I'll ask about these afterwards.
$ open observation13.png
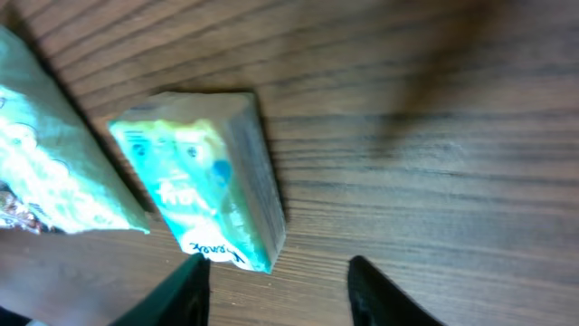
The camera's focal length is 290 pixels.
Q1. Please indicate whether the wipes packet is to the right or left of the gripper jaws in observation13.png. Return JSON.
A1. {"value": "left"}

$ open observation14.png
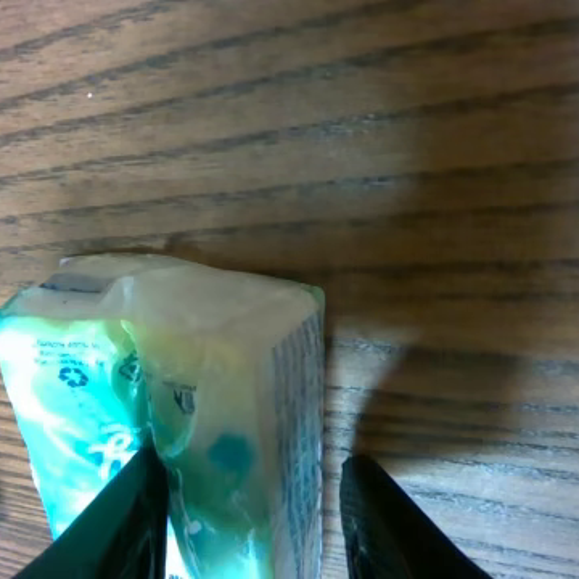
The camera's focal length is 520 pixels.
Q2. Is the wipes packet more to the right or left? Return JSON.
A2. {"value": "left"}

